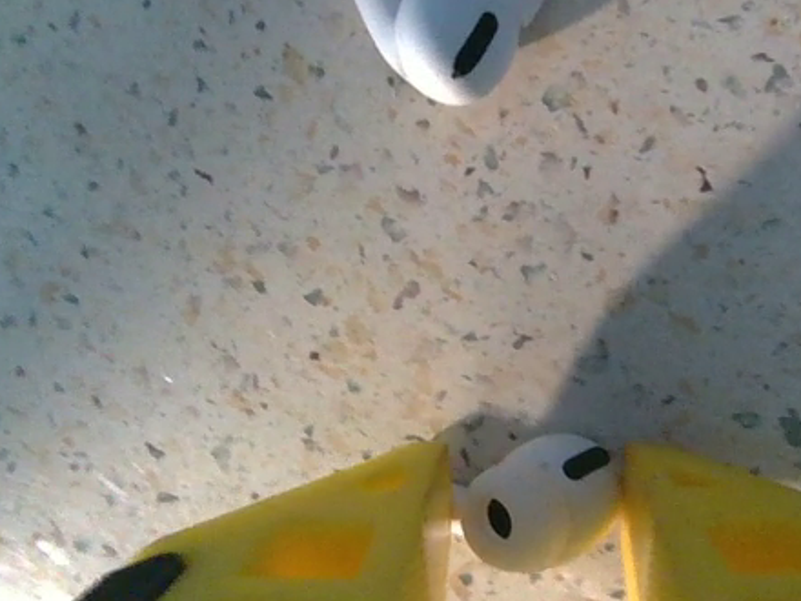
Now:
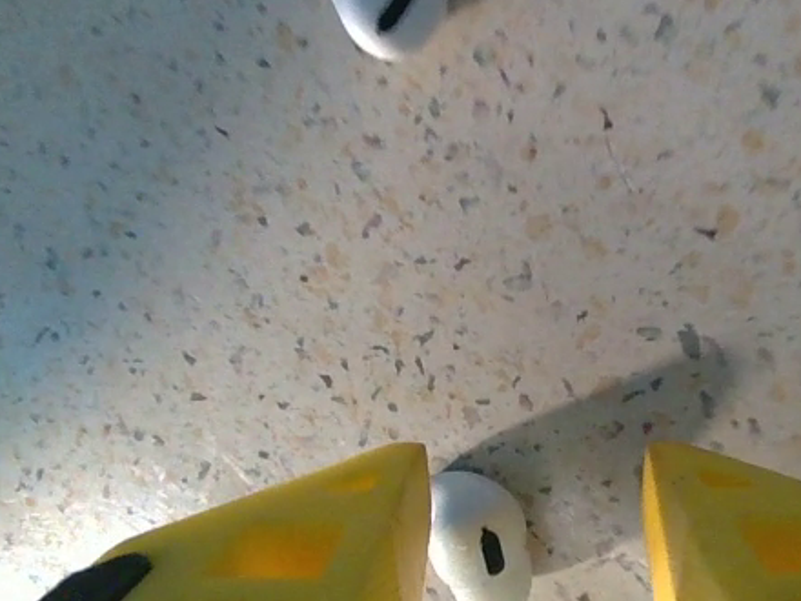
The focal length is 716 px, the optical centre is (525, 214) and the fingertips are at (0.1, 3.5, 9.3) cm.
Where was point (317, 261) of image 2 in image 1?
[333, 335]
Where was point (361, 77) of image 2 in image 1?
[395, 117]
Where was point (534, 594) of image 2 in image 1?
out of view
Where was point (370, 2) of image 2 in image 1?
[444, 39]
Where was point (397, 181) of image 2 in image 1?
[441, 243]
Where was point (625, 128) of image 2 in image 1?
[726, 190]
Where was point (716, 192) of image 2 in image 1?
out of view
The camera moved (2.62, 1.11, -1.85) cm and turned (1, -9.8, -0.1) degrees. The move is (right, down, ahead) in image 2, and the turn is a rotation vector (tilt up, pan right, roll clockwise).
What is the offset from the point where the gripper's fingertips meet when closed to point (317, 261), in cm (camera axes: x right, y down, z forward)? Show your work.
Match in image 1: (333, 335)
Lens distortion: small
Corrected for the turn = (333, 335) rotated by (-1, 9.8, 0.1) degrees = (459, 344)
Parallax in x = 459 - 317 = 142 px
Pixels from centre = 459 - 525 = -66 px
Depth = (focal length * move right - pixels from centre * move ahead) / parallax = (716 * 2.62 - (-66) * (-1.85)) / 142 = (1875.92 - 122.1) / 142 = 1753.82 / 142 = 12.4 cm
Right of the camera = (x - centre x) * depth / focal length = (317 - 525) * 12.4 / 716 = -3.6 cm
Down from the camera = (y - centre y) * depth / focal length = (261 - 214) * 12.4 / 716 = 0.8 cm
Offset = (right, down, depth) - fingertips = (-3.6, 0.8, 12.4) - (0.1, 3.5, 9.3) = (-3.7, -2.7, 3.1) cm
Between the fingers? no
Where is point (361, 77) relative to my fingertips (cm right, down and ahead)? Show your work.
Match in image 1: (395, 117)
Lens distortion: small
Corrected for the turn = (395, 117) rotated by (-1, 9.8, 0.1) degrees = (519, 131)
Parallax in x = 519 - 361 = 158 px
Pixels from centre = 519 - 525 = -6 px
Depth = (focal length * move right - pixels from centre * move ahead) / parallax = (716 * 2.62 - (-6) * (-1.85)) / 158 = (1875.92 - 11.1) / 158 = 1864.82 / 158 = 11.8 cm
Right of the camera = (x - centre x) * depth / focal length = (361 - 525) * 11.8 / 716 = -2.7 cm
Down from the camera = (y - centre y) * depth / focal length = (77 - 214) * 11.8 / 716 = -2.3 cm
Offset = (right, down, depth) - fingertips = (-2.7, -2.3, 11.8) - (0.1, 3.5, 9.3) = (-2.8, -5.8, 2.5) cm
Between the fingers? no
